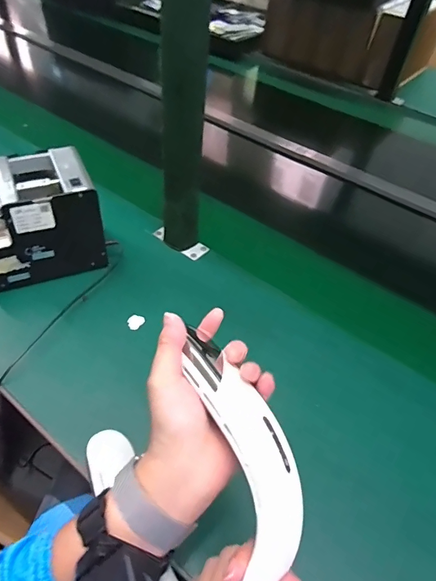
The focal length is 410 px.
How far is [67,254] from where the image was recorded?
1.995 ft

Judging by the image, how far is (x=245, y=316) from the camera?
34.77 inches

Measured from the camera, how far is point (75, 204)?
0.564m

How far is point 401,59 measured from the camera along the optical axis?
1.192m

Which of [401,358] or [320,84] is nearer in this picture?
[401,358]

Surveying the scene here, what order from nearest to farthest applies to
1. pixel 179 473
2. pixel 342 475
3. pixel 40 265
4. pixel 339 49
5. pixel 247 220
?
1. pixel 179 473
2. pixel 40 265
3. pixel 342 475
4. pixel 247 220
5. pixel 339 49

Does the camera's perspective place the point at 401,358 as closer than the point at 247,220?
Yes

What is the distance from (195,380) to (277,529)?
0.382 ft

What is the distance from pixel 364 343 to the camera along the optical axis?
2.547ft

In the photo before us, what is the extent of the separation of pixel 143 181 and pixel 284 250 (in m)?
0.622

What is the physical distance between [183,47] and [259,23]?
4.441 feet

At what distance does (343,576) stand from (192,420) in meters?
0.531

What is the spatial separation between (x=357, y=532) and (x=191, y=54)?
743 mm

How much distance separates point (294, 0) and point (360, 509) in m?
1.433

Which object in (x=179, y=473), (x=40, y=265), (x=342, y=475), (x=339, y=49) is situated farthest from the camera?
(x=339, y=49)

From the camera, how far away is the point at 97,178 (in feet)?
3.996

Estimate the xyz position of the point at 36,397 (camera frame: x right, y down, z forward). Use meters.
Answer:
(-0.261, 0.155, 0.568)

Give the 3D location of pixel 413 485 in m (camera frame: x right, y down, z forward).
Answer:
(0.301, 0.301, 0.623)

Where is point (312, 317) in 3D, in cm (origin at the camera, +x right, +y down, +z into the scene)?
(19.3, 5.6, 84.0)

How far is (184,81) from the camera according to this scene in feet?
1.785

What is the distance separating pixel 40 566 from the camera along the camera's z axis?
280 millimetres

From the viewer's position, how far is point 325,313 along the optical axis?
2.721ft
